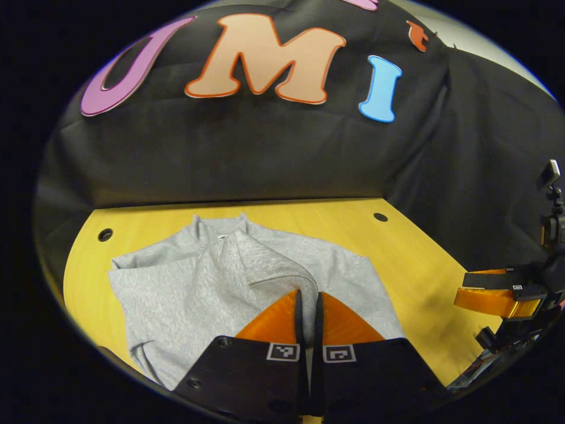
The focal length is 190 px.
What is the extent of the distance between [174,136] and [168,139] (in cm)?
1.6

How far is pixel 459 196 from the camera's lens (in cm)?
44.4

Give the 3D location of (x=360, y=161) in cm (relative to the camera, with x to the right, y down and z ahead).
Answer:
(22.5, -17.4, 50.4)

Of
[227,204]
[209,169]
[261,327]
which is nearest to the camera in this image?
[261,327]

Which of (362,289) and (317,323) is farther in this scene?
(362,289)

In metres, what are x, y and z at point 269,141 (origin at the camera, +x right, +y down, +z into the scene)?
(-0.035, -0.187, 0.414)

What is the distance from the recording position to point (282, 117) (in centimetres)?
37.9

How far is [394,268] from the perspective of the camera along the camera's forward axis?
33.6cm

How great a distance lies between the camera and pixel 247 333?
0.260 feet

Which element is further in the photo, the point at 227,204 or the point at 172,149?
the point at 227,204

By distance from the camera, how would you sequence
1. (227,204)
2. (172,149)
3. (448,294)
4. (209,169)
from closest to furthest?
(448,294) < (172,149) < (209,169) < (227,204)

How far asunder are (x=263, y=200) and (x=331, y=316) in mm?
482

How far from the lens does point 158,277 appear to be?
0.246m

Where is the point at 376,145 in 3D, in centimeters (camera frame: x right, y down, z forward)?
(27.4, -23.3, 48.1)

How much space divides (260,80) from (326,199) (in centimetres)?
44.2

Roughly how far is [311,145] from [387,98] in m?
0.286

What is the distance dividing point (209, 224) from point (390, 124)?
0.590 m

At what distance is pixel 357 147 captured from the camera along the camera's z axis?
1.554ft

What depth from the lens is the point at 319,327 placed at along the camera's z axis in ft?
0.278

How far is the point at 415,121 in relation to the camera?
444 mm

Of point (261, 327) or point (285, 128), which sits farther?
point (285, 128)

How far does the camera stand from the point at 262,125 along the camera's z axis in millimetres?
381

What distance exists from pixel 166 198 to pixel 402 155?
2.430ft
